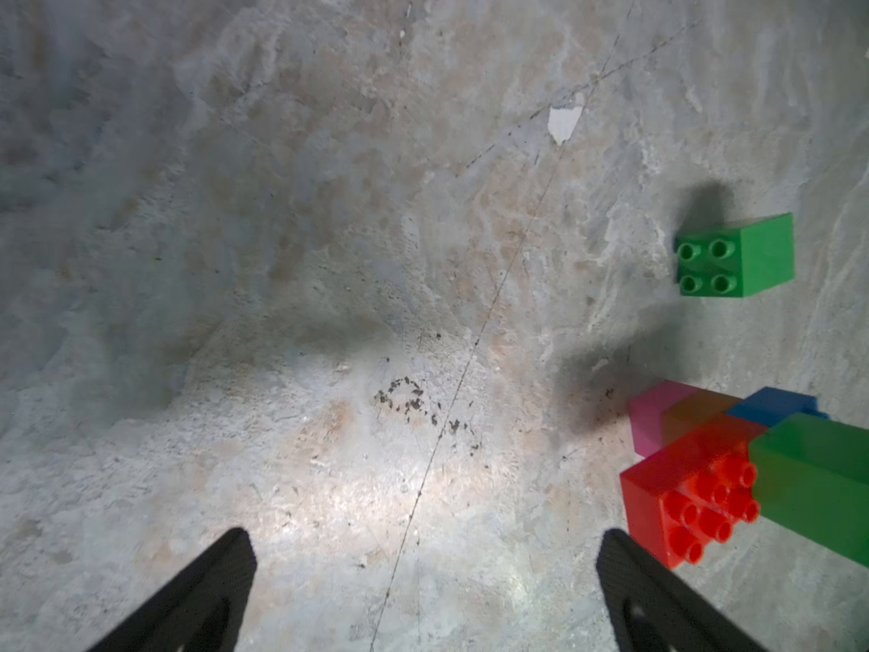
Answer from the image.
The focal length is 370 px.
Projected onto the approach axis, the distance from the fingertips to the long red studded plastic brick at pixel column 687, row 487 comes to 3.7 cm.
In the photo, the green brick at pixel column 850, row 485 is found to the right of the gripper.
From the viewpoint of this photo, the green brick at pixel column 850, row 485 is 12.1 cm away.
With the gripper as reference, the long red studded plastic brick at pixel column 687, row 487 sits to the right.
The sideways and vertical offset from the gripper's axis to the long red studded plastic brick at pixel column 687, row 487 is 10.1 cm to the right and 2.5 cm down.
